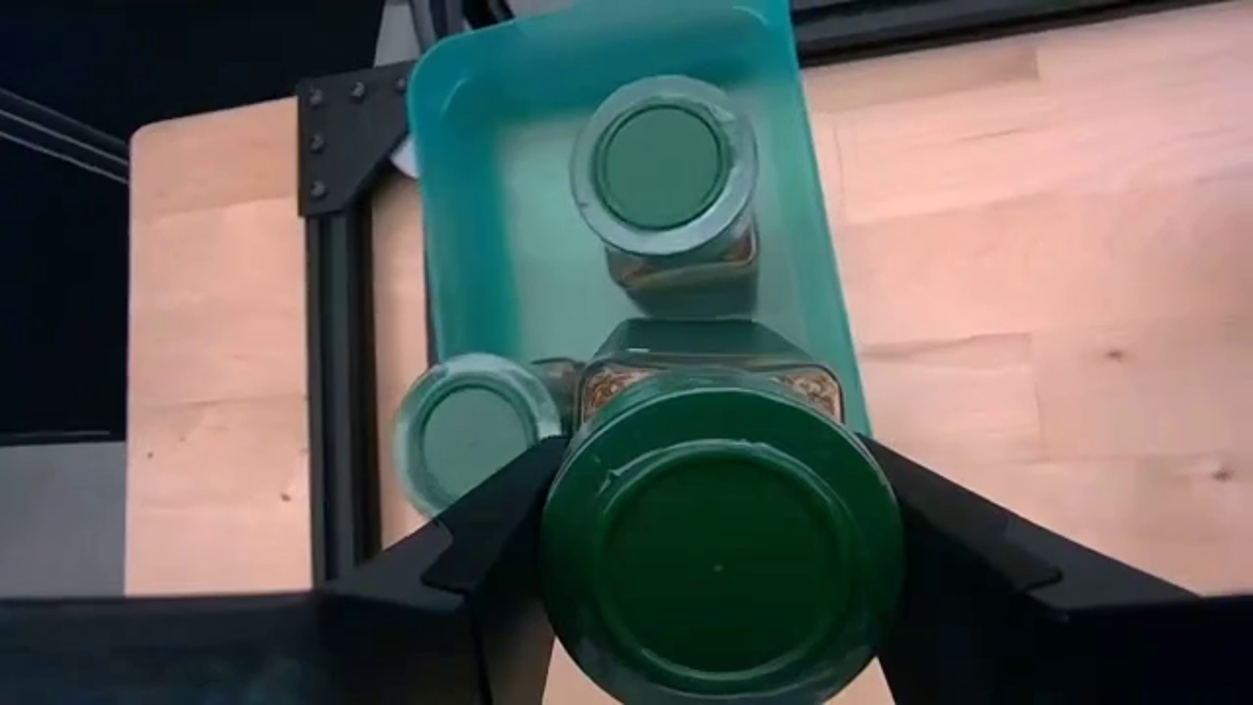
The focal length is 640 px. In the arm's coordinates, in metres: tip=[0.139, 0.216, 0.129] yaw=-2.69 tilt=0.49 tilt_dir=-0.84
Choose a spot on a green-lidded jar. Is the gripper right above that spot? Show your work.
Green-lidded jar: pixel (719, 539)
Where the gripper would land: (689, 469)
Offset right in the picture ≈ 0.005 m
Offset up in the picture ≈ -0.007 m
Picture right, in the arm's axes = (cos(yaw), sin(yaw)) = (cos(-2.69), sin(-2.69)) = (-0.900, -0.436)
Picture up, in the arm's axes = (-sin(yaw), cos(yaw)) = (0.436, -0.900)
Move = offset right · picture right + offset up · picture up = 0.005 · (-0.900, -0.436) + (-0.007) · (0.436, -0.900) = (-0.008, 0.004) m
Target = tip + move = (0.139, 0.216) + (-0.008, 0.004) = (0.131, 0.220) m
Distance to move = √((-0.008)² + 0.004²) = 0.009 m
Lined up (within 0.02 m)? 0.009 < 0.02, so yes
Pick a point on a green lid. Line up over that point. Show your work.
Green lid: pixel (476, 414)
Where the gripper would land: (689, 469)
Offset right in the picture ≈ -0.052 m
Offset up in the picture ≈ 0.011 m
Picture right, in the arm's axes = (cos(yaw), sin(yaw)) = (cos(-2.69), sin(-2.69)) = (-0.900, -0.436)
Picture up, in the arm's axes = (-sin(yaw), cos(yaw)) = (0.436, -0.900)
Move = offset right · picture right + offset up · picture up = -0.052 · (-0.900, -0.436) + 0.011 · (0.436, -0.900) = (0.052, 0.013) m
Target = tip + move = (0.139, 0.216) + (0.052, 0.013) = (0.191, 0.229) m
Distance to move = √(0.052² + 0.013²) = 0.054 m
Lined up already (within 0.02 m)? 0.054 ≥ 0.02, so no
